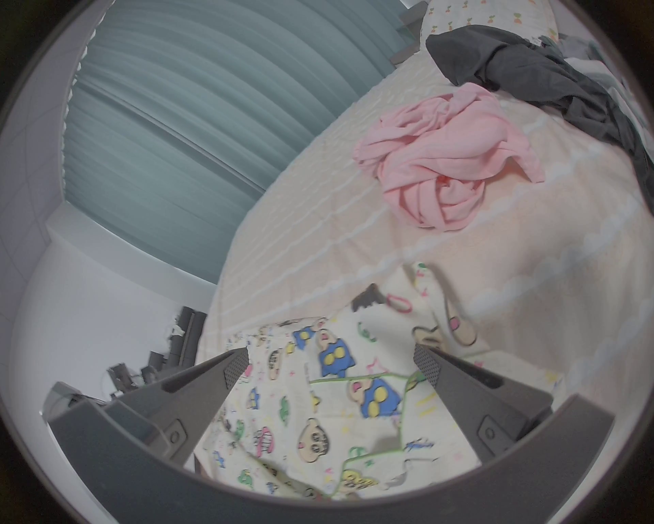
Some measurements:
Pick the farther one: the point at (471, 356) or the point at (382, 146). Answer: That's the point at (382, 146).
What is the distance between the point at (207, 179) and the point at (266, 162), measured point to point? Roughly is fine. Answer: They're about 52 cm apart.
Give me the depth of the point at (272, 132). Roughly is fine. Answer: About 100 cm from the camera.
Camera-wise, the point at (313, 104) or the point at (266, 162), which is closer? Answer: The point at (313, 104) is nearer the lens.
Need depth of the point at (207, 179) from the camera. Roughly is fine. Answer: Maybe 117 cm.
